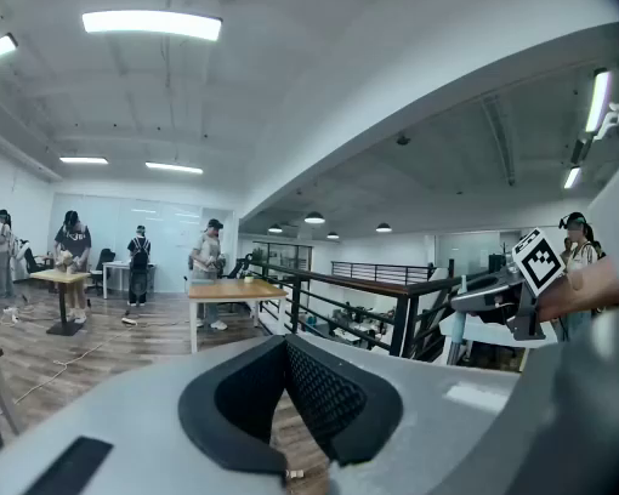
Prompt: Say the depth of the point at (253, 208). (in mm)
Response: The camera is 3900 mm from the point at (253, 208).

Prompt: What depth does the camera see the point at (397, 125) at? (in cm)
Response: I'd estimate 119.9 cm.

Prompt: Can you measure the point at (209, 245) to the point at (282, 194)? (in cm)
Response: That's roughly 141.5 cm.

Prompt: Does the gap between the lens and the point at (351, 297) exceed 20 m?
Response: no

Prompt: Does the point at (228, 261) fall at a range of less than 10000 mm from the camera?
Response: yes

